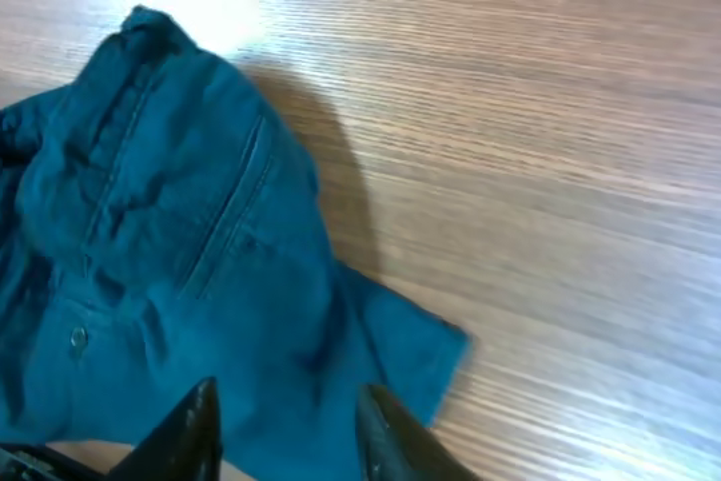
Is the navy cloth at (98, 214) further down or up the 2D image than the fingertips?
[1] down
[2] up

[2] up

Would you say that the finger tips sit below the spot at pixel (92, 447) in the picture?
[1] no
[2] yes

[1] no

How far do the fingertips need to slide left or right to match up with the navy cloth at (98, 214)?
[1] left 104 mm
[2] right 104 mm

[1] left 104 mm

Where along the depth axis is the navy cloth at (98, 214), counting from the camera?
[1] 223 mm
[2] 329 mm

[1] 223 mm

